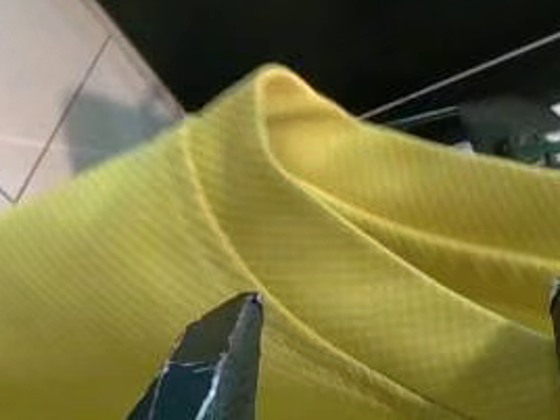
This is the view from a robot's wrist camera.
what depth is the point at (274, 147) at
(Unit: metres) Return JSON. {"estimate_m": 0.130}
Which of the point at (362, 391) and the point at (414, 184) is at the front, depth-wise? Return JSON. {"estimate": "point at (362, 391)"}
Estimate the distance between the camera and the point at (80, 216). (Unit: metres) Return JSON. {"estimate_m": 0.138}
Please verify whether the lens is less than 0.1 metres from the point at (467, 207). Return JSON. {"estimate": false}
